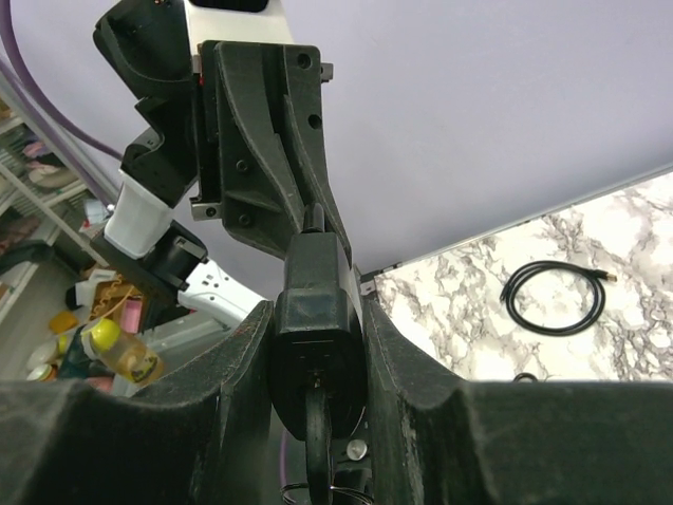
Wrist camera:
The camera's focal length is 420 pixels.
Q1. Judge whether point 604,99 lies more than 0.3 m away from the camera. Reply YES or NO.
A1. YES

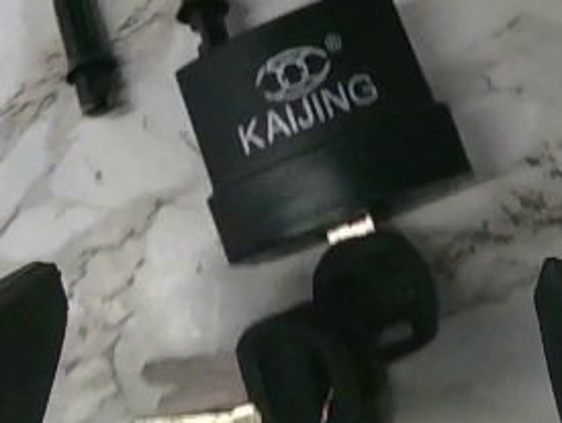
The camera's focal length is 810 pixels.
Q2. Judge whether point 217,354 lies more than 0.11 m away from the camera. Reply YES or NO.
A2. YES

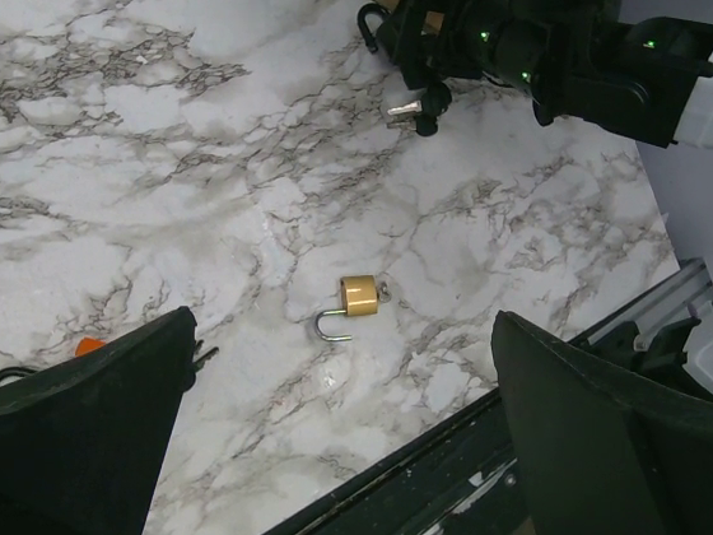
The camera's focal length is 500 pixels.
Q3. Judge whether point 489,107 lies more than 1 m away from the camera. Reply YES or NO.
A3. NO

